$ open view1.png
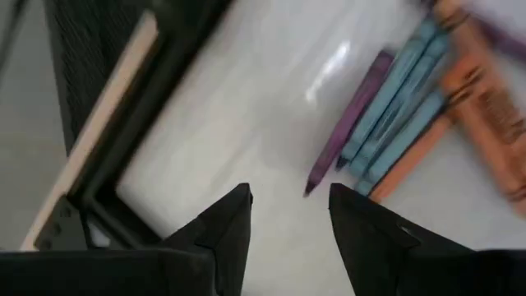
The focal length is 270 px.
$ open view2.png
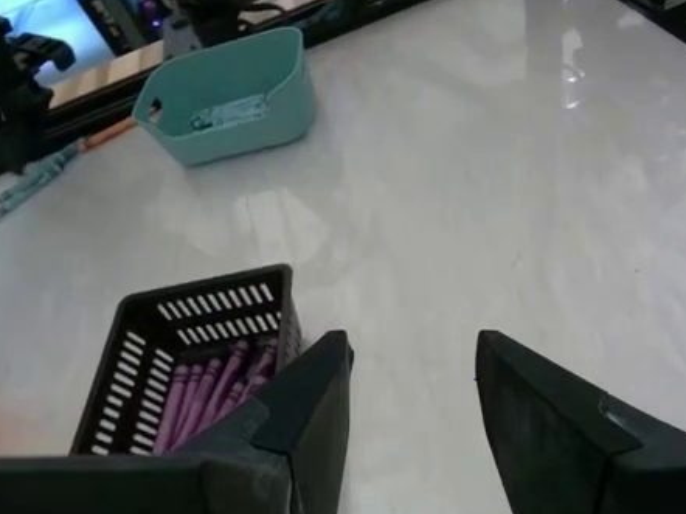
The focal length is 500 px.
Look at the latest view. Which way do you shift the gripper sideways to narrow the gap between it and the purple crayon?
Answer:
left
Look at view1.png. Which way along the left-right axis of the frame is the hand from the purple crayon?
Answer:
left
